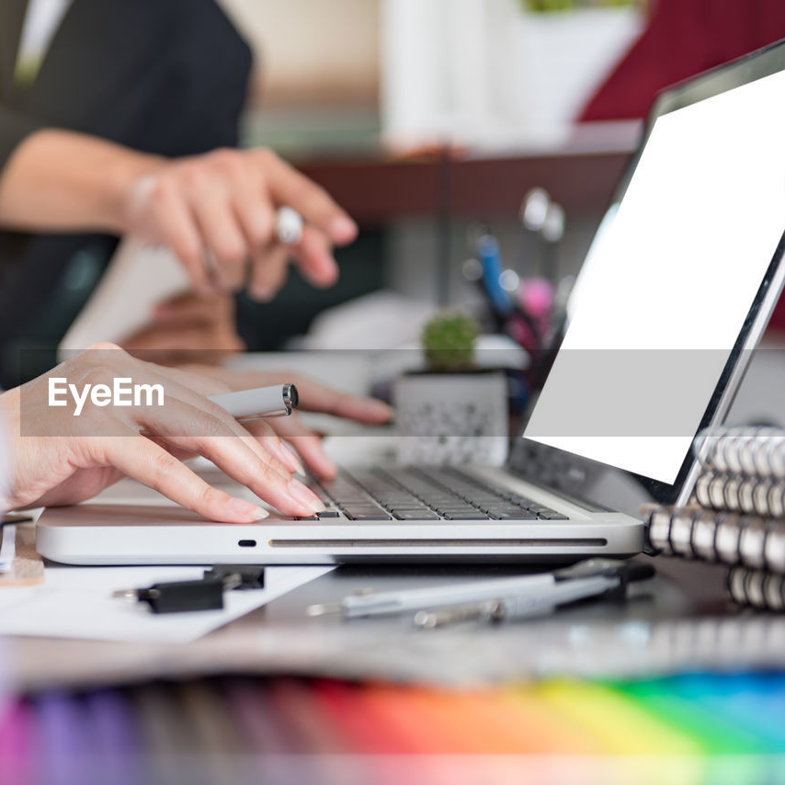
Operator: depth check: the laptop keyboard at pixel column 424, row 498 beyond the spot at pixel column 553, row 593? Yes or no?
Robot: Yes.
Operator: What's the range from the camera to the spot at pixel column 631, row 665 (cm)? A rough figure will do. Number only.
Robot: 43
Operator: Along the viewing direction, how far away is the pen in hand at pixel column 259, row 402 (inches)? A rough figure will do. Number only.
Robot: 25
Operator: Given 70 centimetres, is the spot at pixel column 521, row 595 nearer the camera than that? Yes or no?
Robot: Yes.
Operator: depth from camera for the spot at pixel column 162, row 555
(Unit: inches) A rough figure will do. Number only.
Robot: 23
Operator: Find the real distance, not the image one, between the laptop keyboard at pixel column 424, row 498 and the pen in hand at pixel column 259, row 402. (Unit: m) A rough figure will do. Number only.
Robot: 0.08
